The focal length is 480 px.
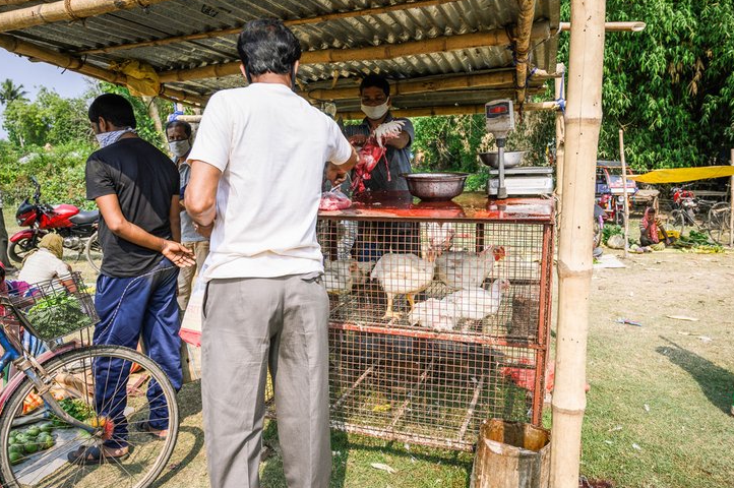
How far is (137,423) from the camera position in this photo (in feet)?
12.2

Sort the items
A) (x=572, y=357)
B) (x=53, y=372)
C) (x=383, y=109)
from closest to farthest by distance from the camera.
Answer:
(x=572, y=357)
(x=53, y=372)
(x=383, y=109)

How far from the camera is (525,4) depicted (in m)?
2.82

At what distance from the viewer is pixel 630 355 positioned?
16.4ft

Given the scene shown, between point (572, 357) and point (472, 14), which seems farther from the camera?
point (472, 14)

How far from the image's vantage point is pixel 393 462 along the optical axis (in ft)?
10.9

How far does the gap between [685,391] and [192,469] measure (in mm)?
4112

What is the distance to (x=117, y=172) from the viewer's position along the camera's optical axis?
10.3ft

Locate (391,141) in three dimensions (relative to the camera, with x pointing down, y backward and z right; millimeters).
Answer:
(-874, -4149, 218)

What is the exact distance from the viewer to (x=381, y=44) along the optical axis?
413cm

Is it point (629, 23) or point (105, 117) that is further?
point (629, 23)

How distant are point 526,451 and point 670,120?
1609 cm

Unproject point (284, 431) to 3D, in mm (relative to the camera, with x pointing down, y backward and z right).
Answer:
(892, -2296, -391)

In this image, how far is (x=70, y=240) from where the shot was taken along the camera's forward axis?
35.4ft

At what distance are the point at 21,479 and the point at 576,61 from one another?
403cm

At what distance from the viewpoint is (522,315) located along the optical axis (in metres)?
3.55

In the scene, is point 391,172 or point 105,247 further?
point 391,172

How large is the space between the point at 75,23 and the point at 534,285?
393cm

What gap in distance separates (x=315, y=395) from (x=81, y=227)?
10567mm

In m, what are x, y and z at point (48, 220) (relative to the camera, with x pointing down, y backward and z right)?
(-0.50, -10.55, -6.75)

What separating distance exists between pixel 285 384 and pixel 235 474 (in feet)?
1.41

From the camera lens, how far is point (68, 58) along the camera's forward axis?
402 centimetres

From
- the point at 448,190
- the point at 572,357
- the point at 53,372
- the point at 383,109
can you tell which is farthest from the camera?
the point at 383,109
